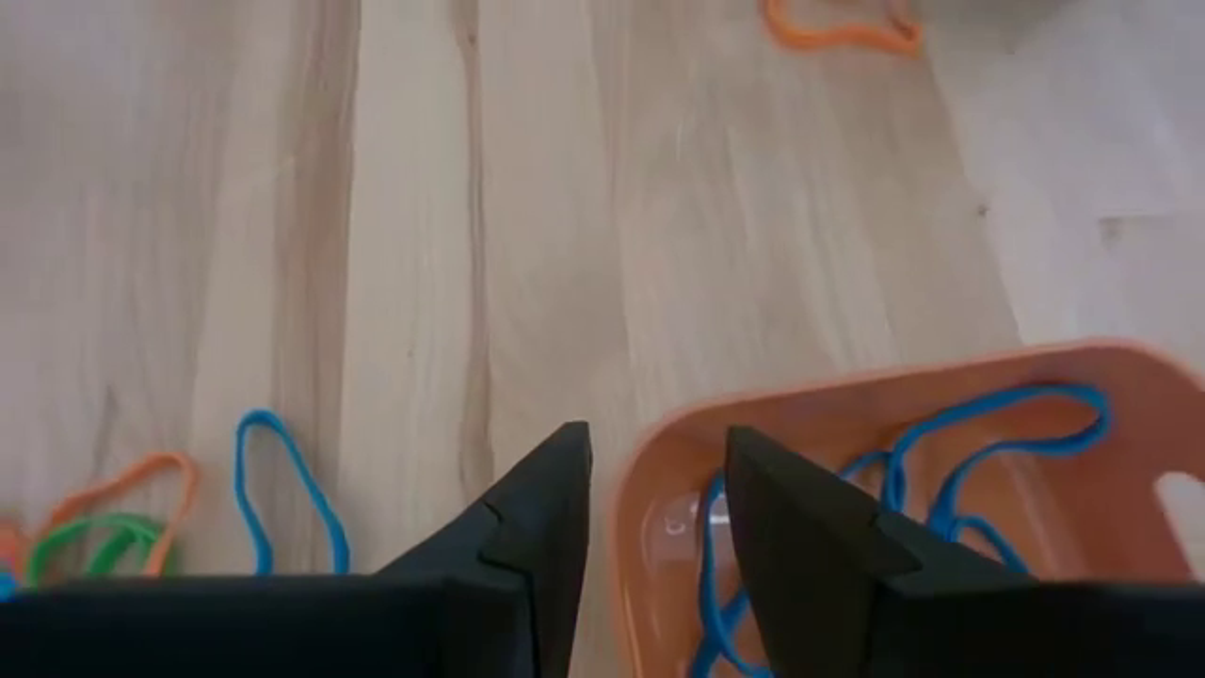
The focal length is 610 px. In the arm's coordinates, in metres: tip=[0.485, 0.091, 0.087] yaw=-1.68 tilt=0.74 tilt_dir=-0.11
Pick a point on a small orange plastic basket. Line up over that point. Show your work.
Small orange plastic basket: at (1074, 507)
Where the gripper would land: (642, 500)
Error right in the image ~ 0.131 m
Error up in the image ~ -0.002 m
Image right, in the arm's axes = (cos(yaw), sin(yaw)) = (cos(-1.68), sin(-1.68)) = (-0.109, -0.994)
Image up, in the arm's axes = (-sin(yaw), cos(yaw)) = (0.994, -0.109)
Move = error right * image right + error up * image up = 0.131 * (-0.109, -0.994) + (-0.002) * (0.994, -0.109) = (-0.016, -0.130) m
Target = tip + move = (0.485, 0.091) + (-0.016, -0.130) = (0.469, -0.039) m
Length of the move = sqrt((-0.016)**2 + (-0.130)**2) = 0.131 m
Lined up to begin with (within 0.02 m)? 0.131 >= 0.02, so no
